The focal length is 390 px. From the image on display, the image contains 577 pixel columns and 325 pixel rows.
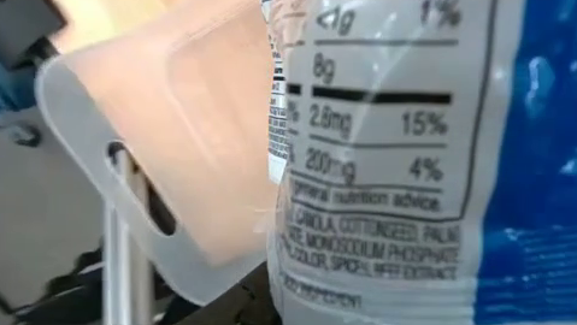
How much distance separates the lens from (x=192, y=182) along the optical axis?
0.244m

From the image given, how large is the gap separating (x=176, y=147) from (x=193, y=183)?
0.080ft

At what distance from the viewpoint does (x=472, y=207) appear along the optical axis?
49 mm

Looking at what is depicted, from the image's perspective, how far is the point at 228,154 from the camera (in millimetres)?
257

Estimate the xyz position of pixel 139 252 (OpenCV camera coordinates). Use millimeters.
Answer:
(-94, 57, 254)

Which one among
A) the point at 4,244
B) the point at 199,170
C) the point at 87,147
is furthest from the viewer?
the point at 4,244

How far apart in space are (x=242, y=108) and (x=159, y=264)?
10.0cm

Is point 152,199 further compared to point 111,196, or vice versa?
point 152,199

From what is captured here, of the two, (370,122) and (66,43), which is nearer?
(370,122)

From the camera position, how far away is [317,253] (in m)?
0.059

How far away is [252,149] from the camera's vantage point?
0.251m

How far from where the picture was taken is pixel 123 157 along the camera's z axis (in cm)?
21.0

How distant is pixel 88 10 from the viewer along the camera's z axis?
24.3cm

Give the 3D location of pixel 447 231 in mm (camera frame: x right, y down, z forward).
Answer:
(21, 9, 50)

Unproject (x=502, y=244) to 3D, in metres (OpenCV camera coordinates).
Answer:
(0.028, 0.011, 0.048)

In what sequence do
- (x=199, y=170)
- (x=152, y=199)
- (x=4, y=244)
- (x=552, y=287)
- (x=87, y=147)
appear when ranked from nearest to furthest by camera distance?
(x=552, y=287), (x=87, y=147), (x=152, y=199), (x=199, y=170), (x=4, y=244)

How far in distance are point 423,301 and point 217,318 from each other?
3.1 centimetres

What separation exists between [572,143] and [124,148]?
8.12 inches

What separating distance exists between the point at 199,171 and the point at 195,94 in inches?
1.87

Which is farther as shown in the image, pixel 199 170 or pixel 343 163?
pixel 199 170

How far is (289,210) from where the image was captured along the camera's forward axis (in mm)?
63

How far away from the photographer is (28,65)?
0.868 feet
